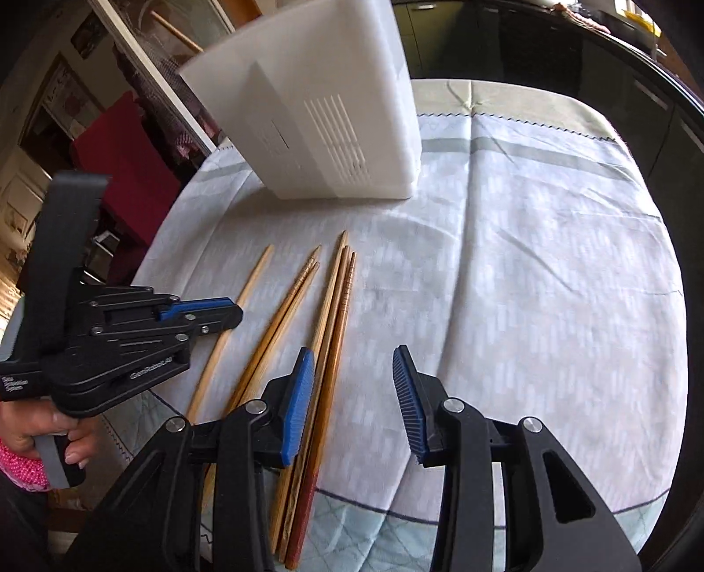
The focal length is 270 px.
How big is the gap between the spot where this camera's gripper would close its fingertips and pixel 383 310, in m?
0.048

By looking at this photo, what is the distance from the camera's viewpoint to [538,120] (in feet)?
0.645

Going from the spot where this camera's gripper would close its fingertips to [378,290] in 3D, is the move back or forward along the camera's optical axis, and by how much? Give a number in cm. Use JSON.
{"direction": "forward", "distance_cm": 4.3}

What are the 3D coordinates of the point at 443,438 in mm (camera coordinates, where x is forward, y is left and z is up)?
(68, -28, -44)

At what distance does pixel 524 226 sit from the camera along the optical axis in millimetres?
158

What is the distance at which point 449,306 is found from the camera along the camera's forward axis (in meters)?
0.154

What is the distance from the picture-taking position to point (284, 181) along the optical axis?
0.214 metres

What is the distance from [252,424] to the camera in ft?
0.228

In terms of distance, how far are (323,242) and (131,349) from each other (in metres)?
0.151

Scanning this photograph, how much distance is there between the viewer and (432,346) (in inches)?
5.82

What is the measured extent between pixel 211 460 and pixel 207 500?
0.457ft

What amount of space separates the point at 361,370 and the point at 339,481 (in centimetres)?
7.0

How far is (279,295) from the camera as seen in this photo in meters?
0.196

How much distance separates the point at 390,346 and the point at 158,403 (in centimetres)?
21.7

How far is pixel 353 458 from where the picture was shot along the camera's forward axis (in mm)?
133

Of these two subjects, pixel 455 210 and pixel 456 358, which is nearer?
pixel 456 358

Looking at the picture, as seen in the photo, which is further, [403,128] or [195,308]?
[195,308]

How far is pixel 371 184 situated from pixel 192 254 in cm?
20.3

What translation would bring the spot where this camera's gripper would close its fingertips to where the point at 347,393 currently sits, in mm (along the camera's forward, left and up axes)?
(22, 2, -24)

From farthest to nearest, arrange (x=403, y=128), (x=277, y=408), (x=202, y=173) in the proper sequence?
(x=202, y=173) → (x=403, y=128) → (x=277, y=408)

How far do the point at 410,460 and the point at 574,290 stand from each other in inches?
5.69

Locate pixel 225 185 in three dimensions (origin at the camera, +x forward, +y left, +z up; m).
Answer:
(0.297, 0.156, 0.132)

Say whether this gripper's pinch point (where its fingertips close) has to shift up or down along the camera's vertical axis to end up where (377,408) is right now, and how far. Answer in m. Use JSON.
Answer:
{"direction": "down", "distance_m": 0.030}

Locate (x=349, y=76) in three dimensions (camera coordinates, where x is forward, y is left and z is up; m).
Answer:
(0.108, 0.000, 0.111)

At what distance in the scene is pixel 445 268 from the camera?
0.165m

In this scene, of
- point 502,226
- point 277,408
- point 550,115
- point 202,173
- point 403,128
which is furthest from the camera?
point 202,173

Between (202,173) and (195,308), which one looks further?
(202,173)
